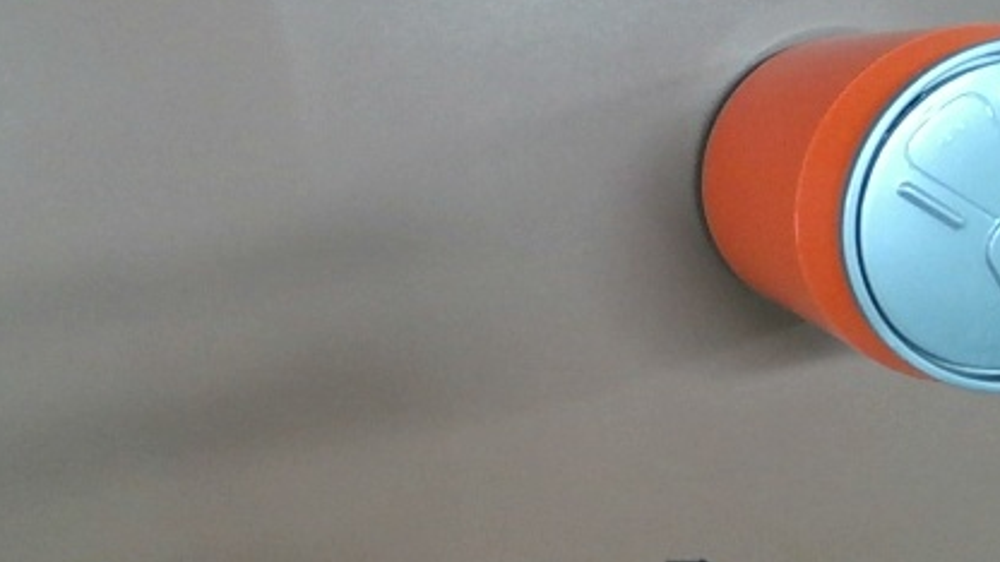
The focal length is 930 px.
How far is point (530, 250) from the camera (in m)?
0.628
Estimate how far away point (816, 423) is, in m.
0.652
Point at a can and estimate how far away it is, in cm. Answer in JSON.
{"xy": [967, 198], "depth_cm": 41.8}
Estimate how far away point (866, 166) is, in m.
0.416
